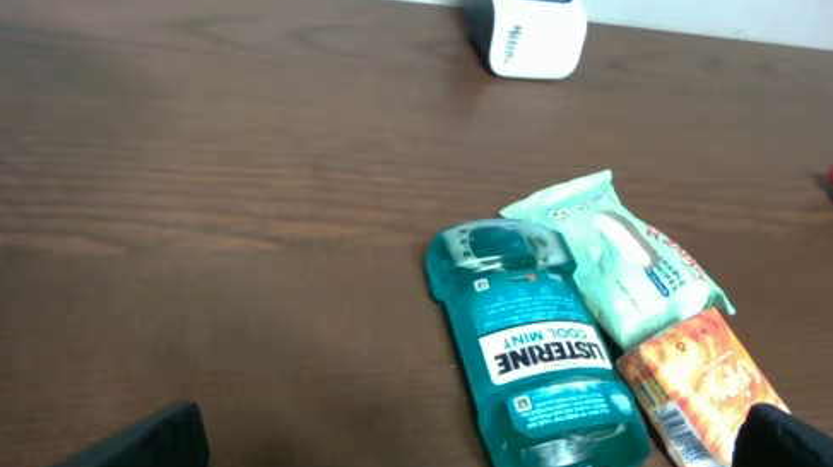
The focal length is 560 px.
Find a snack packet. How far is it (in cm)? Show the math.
Location: (697, 382)
Endpoints: (663, 441), (763, 374)
Size in the image = √((763 - 663)² + (441 - 374)²) = 120 px
True size ≈ 5.3 cm
Distance from the camera = focal length · true size / size in the image = 560 · 5.3 / 120 = 24.7 cm
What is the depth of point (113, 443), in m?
0.08
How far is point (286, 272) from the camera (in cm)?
28.3
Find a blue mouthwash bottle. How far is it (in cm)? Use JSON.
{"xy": [560, 419], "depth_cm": 21.1}
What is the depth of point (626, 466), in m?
0.22
